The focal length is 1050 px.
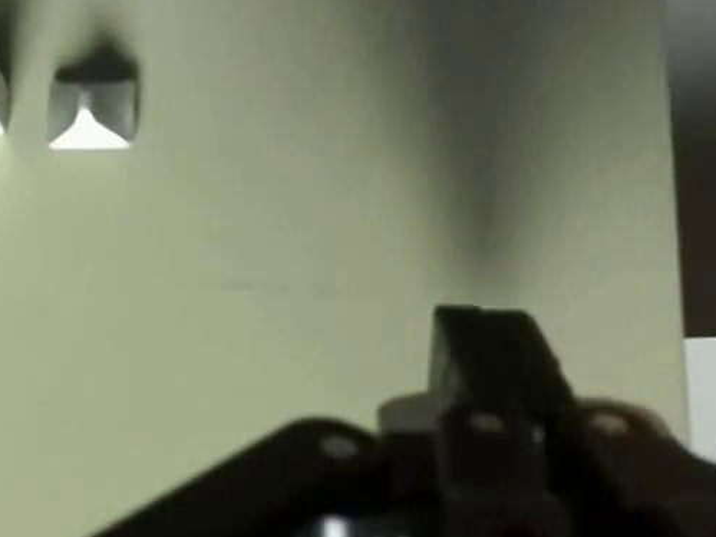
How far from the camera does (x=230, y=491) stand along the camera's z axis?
0.110 metres

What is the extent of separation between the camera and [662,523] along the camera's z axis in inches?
4.04

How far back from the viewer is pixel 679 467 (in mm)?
121

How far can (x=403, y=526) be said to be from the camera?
0.402 ft

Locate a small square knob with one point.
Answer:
[92,109]
